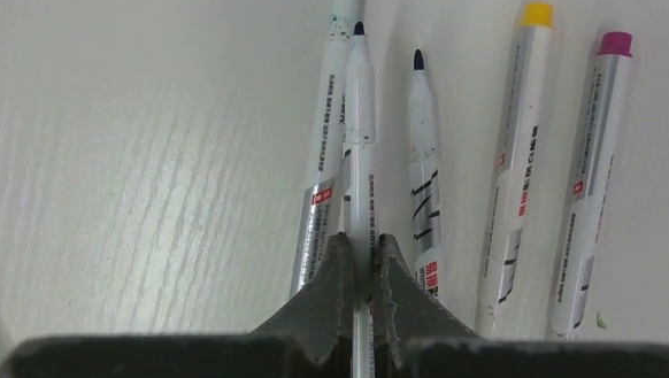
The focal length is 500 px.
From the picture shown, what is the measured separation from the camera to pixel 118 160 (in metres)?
0.17

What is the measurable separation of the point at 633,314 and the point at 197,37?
0.582 ft

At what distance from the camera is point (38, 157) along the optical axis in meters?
0.17

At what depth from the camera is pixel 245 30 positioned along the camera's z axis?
0.539ft

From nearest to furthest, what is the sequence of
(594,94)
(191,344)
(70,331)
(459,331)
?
(191,344) → (459,331) → (594,94) → (70,331)

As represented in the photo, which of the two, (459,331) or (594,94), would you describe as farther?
(594,94)

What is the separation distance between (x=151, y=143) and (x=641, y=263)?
0.568 feet

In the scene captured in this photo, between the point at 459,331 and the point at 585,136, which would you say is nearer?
the point at 459,331

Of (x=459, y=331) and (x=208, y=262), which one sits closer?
(x=459, y=331)

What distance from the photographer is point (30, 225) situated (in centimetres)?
17.5

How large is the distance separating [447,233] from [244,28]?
0.315 ft

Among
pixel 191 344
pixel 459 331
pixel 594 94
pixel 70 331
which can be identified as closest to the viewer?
pixel 191 344

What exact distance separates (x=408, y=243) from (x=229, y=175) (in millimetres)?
65

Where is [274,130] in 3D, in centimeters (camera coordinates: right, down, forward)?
(-2.0, -1.9, 16.7)

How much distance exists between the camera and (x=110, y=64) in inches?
6.60

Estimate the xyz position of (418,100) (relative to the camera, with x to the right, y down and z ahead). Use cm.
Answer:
(2.8, -2.9, 16.1)

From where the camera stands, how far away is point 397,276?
10.7 centimetres

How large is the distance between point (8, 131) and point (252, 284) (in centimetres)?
9.5

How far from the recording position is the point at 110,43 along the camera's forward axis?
0.17 meters

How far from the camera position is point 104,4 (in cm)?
16.6

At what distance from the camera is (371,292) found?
0.322 feet

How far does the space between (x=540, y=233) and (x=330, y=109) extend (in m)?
0.08

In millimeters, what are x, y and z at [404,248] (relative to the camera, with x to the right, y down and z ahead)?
(24, 20, 169)
